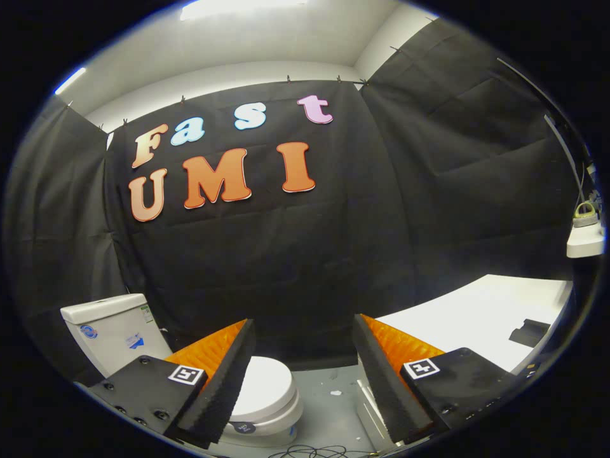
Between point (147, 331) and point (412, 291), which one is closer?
point (147, 331)

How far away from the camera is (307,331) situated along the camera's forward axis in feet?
3.787

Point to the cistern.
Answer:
(109,331)

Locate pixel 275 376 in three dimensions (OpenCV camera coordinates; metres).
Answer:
(-0.097, 0.566, 0.501)

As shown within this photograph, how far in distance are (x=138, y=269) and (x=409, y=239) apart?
6.122 ft

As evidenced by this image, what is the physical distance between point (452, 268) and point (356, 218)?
2.407 ft

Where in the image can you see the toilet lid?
(266,385)

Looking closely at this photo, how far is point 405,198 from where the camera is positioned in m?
1.160

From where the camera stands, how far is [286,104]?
3.848ft

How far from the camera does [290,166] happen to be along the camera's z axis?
115.5cm

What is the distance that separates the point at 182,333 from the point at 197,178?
1.245m

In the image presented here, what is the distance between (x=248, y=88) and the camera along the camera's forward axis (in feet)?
3.828

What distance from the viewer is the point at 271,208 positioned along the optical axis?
3.741ft

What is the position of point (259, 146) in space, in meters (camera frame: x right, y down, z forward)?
(-0.277, -0.582, 1.144)

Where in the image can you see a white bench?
[474, 318]

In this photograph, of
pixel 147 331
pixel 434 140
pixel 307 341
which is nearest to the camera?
pixel 147 331

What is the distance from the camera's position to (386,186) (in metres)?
1.154

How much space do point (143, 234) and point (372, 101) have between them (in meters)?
1.988

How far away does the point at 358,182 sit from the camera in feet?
3.843

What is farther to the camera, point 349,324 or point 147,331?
point 349,324
